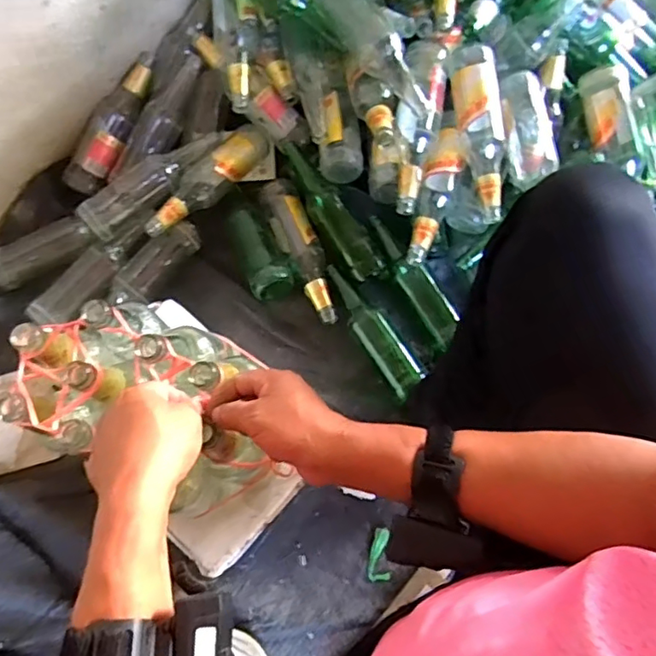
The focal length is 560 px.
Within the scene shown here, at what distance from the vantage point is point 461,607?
0.341 meters

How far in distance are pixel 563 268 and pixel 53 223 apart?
806mm

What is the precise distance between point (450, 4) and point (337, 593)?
88.3 centimetres

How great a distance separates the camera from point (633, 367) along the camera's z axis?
0.450m

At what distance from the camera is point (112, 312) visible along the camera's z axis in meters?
0.547

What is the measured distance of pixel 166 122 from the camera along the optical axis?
37.79 inches

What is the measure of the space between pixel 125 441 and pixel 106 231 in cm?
58.0

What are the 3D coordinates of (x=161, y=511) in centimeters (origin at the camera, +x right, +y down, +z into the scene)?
(-11.6, 12.7, 38.8)

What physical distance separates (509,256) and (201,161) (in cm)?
65.9

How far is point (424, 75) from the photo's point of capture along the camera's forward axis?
0.891 m

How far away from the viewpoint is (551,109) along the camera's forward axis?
2.943 ft

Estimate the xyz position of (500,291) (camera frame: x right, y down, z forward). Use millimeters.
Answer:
(155, -33, 503)

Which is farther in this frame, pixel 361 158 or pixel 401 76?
pixel 361 158

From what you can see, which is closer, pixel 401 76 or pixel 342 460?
pixel 342 460

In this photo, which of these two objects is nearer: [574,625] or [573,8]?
[574,625]

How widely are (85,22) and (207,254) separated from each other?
394 mm

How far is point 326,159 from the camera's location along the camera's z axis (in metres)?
0.927

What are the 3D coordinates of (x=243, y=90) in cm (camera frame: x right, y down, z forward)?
(-13.5, -37.9, 89.1)

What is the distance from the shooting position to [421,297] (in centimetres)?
91.6

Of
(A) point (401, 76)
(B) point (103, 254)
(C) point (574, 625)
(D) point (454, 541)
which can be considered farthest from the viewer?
(B) point (103, 254)

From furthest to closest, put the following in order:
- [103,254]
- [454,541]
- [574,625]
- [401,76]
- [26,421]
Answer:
[103,254] → [401,76] → [26,421] → [454,541] → [574,625]

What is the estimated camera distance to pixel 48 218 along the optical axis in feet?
3.105

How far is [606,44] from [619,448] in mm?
773
